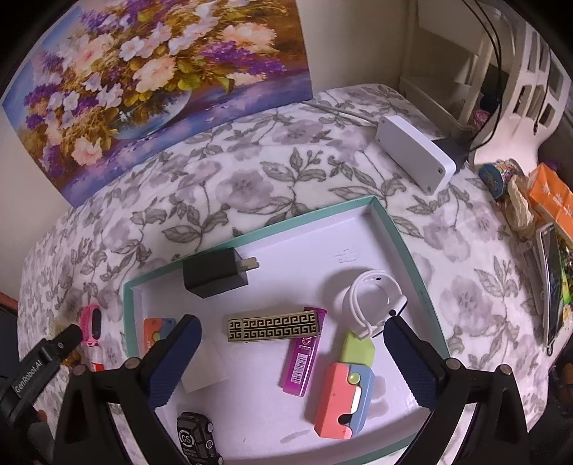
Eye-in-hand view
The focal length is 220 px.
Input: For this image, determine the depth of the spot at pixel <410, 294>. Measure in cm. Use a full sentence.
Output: The camera is separated from the spot at pixel <410, 294> by 18.2 centimeters.
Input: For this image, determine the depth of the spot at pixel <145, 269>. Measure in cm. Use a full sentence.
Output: The camera is separated from the spot at pixel <145, 269> by 23.3 centimeters.
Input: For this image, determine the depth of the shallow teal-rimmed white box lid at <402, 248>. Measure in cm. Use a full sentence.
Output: The camera is separated from the shallow teal-rimmed white box lid at <402, 248> by 18.2 centimeters.
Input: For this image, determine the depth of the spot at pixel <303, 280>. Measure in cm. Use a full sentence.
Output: The camera is separated from the spot at pixel <303, 280> by 20.6 centimeters.
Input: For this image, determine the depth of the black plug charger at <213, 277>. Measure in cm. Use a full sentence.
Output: The camera is separated from the black plug charger at <213, 277> by 17.8 centimeters.
